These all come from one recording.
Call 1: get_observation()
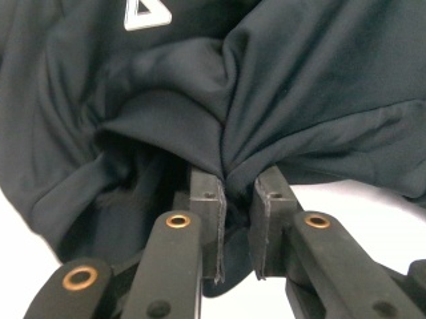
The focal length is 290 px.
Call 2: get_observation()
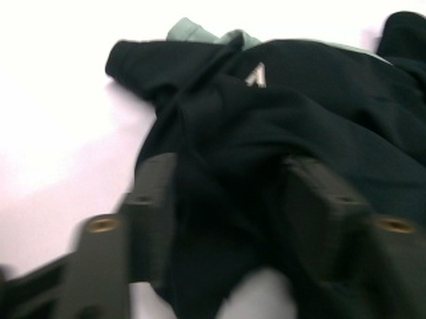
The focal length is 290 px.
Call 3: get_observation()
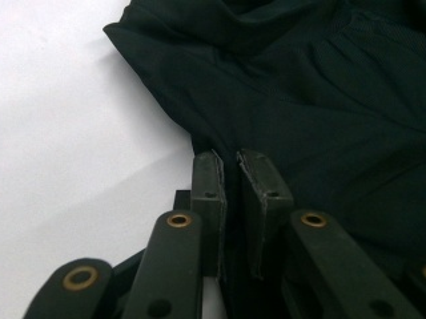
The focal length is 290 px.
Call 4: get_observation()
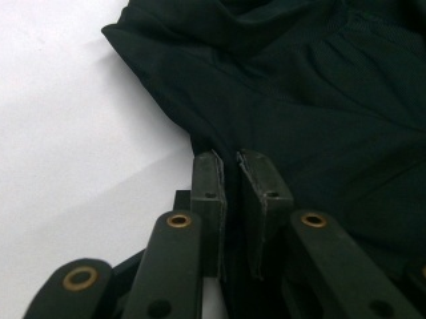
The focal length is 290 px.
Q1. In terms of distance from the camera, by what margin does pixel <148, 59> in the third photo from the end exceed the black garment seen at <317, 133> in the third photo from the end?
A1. Approximately 7.7 cm.

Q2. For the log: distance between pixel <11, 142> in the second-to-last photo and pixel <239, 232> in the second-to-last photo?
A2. Approximately 9.4 cm.

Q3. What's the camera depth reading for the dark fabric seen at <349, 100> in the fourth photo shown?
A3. Approximately 11.8 cm.

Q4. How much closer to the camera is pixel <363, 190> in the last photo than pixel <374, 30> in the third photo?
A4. 5.4 cm.

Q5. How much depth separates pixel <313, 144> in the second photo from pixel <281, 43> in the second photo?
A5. Approximately 6.1 cm.

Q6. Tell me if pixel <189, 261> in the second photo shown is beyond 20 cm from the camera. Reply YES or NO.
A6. NO.

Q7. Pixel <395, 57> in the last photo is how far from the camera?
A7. Approximately 14.2 cm.

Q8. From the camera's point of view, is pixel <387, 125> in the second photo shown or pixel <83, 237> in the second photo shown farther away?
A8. Pixel <387, 125> in the second photo shown.

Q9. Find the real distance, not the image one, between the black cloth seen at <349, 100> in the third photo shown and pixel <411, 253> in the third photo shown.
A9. Approximately 6.0 cm.

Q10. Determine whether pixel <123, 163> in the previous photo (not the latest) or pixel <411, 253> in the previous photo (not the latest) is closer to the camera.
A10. Pixel <411, 253> in the previous photo (not the latest).

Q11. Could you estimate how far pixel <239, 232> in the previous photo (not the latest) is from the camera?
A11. Approximately 8.6 cm.

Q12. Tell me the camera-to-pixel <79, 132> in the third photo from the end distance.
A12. Approximately 19.4 cm.

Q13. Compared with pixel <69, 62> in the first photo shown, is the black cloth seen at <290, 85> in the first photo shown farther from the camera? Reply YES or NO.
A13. NO.

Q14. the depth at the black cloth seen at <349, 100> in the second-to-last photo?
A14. Approximately 11.9 cm.

